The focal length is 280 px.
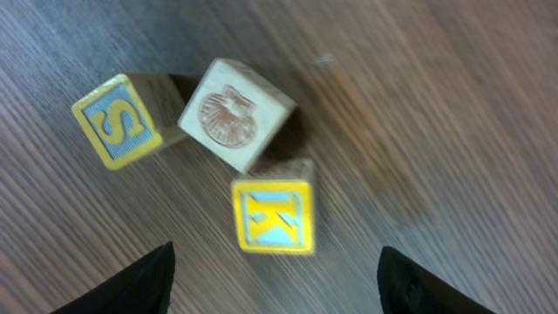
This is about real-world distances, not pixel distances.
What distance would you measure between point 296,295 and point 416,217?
7.4 cm

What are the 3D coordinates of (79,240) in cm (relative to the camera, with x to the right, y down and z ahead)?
(-11.6, 5.0, 16.6)

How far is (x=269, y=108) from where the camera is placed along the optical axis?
0.096 m

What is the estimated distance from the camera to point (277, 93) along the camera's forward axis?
11.0 cm

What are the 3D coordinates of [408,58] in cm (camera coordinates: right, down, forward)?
(5.3, -3.9, 11.2)

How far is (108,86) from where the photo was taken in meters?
0.103

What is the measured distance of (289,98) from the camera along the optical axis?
0.118 meters

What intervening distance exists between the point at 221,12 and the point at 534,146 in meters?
0.140

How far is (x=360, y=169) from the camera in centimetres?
12.7

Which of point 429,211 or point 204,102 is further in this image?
point 429,211

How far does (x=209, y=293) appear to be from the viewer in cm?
16.0

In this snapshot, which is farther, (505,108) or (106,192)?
(106,192)

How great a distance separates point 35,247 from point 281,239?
167 mm

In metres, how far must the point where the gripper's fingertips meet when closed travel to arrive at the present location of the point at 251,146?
0.040

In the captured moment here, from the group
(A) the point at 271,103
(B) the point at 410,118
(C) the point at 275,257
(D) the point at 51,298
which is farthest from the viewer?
(D) the point at 51,298

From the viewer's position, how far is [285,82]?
0.122 meters

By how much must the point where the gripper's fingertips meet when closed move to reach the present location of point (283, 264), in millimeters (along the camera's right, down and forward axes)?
(4, 21, 52)

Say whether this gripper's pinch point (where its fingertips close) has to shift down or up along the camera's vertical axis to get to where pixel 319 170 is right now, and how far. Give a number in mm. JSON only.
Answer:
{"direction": "up", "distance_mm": 28}

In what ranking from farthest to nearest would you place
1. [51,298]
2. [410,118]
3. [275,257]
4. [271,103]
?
[51,298]
[275,257]
[410,118]
[271,103]

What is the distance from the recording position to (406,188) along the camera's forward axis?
0.125 m

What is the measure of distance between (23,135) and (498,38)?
228 millimetres

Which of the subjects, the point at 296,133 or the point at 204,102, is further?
the point at 296,133

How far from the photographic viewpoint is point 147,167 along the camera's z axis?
0.473 feet

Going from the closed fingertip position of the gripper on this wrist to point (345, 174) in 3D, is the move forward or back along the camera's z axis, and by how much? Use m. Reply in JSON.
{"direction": "forward", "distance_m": 0.034}

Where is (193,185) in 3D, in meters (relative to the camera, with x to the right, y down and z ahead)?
(-0.042, 0.015, 0.143)

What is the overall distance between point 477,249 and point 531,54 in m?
0.084
